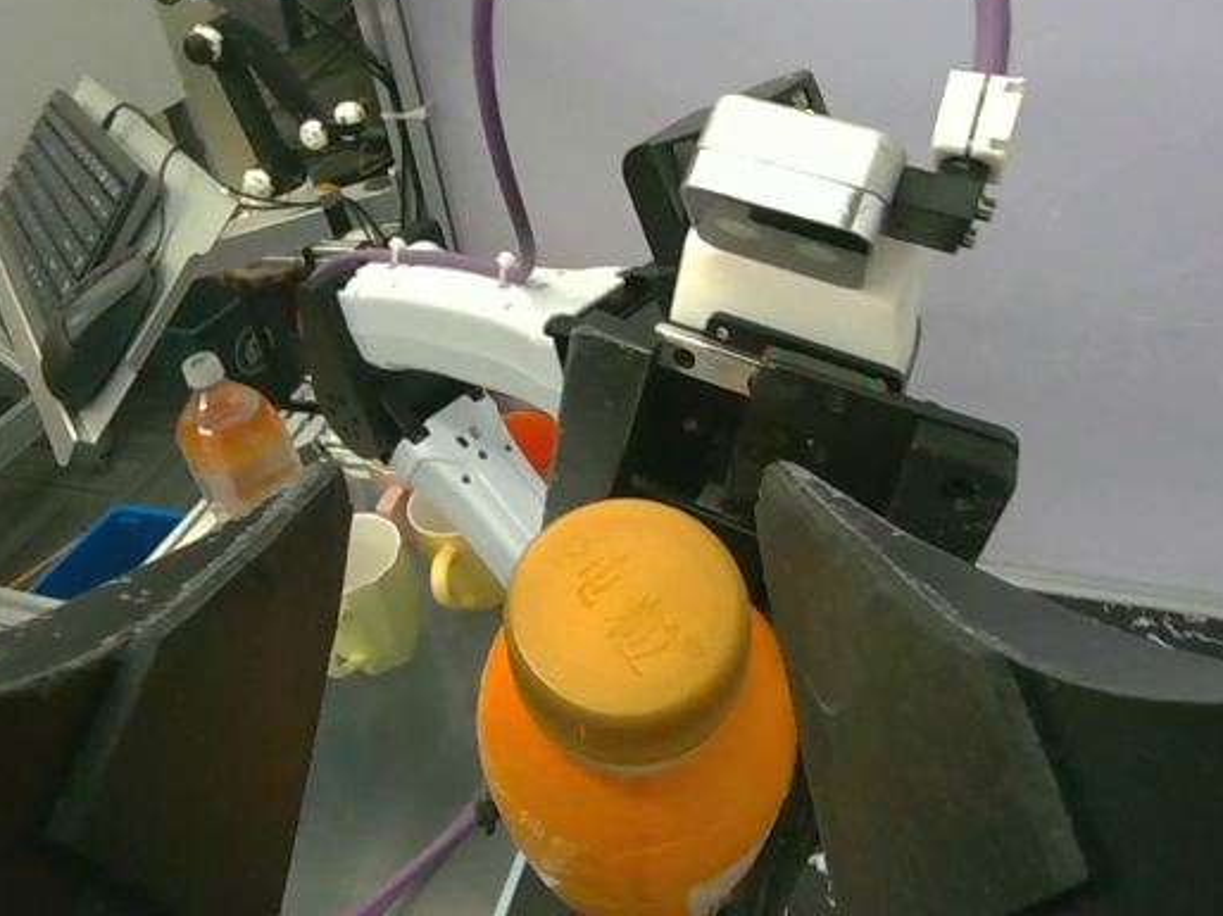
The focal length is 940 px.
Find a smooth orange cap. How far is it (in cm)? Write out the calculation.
Position in the image: (629, 600)
Edges: (625, 500), (625, 764)
Size in pixels = 764 - 500 = 264 px
Real size ~ 4.0 cm
Depth = focal length * real size / size in pixels = 940 * 4.0 / 264 = 14.2 cm
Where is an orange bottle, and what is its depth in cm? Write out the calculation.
Position in the image: (231, 438)
Edges: (181, 450), (274, 407)
Size in pixels = sqrt((274 - 181)**2 + (450 - 407)**2) = 102 px
Real size ~ 8.7 cm
Depth = focal length * real size / size in pixels = 940 * 8.7 / 102 = 80.2 cm
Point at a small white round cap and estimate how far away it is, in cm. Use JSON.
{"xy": [201, 369], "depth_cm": 79.8}
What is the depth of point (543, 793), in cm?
16.2
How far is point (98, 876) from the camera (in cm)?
7.0
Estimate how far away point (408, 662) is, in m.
0.75
